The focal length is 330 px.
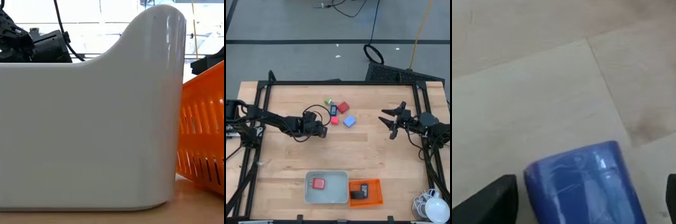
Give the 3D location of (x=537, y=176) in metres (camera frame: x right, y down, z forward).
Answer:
(-0.008, 0.019, 0.097)

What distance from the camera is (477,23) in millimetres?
126

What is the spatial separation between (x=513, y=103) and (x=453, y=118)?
0.022 metres

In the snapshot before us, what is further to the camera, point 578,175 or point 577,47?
point 577,47

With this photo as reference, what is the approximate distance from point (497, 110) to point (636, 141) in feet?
0.172

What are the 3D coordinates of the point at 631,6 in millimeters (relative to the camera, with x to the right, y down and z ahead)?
(28, -43, 138)

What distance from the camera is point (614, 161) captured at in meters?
0.100

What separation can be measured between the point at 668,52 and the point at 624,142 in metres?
0.043

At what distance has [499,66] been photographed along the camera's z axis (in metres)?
0.123

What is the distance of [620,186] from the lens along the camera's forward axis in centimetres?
9.7

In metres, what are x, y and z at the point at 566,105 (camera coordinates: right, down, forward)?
(0.001, -0.002, 0.122)

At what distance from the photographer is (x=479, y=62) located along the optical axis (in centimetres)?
12.2

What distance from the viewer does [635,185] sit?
11.8 centimetres

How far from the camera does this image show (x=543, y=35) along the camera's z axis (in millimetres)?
129

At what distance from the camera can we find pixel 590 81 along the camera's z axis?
4.97 inches

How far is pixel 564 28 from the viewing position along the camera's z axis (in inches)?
5.14

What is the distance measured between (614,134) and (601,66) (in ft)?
0.090

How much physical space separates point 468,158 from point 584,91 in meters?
0.049

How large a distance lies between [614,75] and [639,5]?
3.4 centimetres

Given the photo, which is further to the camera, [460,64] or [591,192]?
[460,64]
